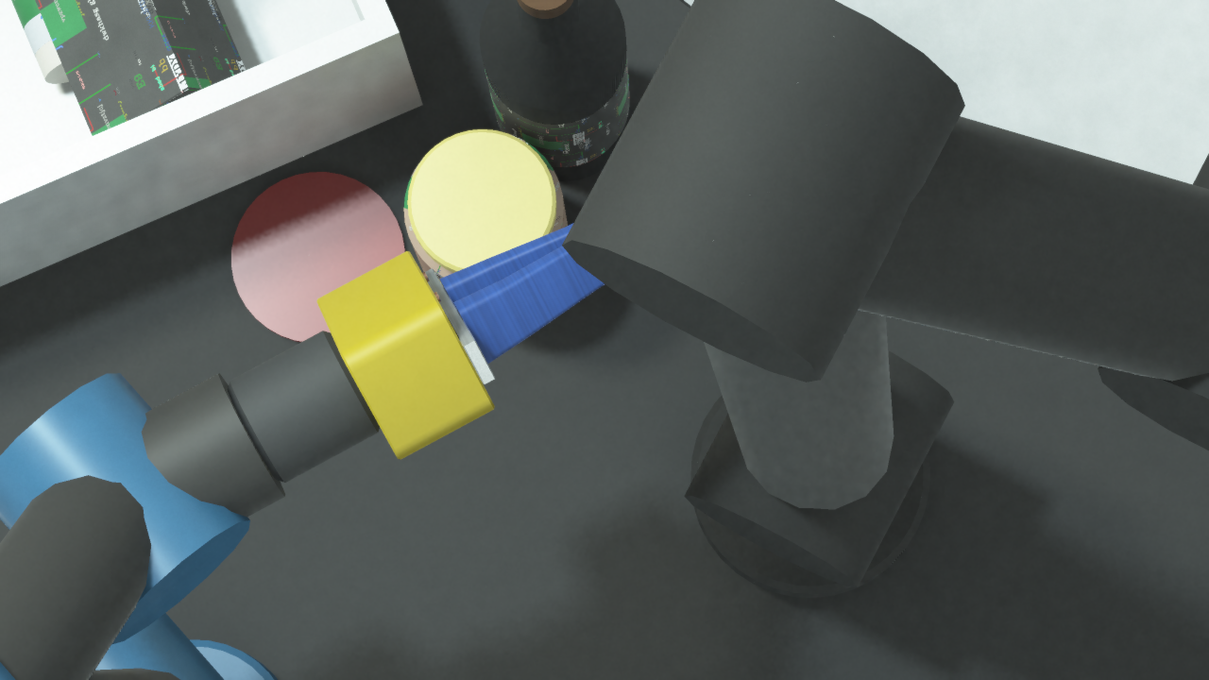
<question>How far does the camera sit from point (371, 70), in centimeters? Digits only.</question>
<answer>181</answer>
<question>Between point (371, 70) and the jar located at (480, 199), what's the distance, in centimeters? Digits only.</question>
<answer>10</answer>
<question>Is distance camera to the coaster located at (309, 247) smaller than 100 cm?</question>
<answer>No</answer>
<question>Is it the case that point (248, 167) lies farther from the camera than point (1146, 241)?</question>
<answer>Yes</answer>
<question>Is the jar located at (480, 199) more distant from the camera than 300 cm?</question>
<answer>No</answer>
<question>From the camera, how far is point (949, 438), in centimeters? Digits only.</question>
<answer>189</answer>
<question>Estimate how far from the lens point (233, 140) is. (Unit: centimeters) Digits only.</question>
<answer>183</answer>
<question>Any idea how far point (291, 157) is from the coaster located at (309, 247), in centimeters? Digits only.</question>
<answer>5</answer>
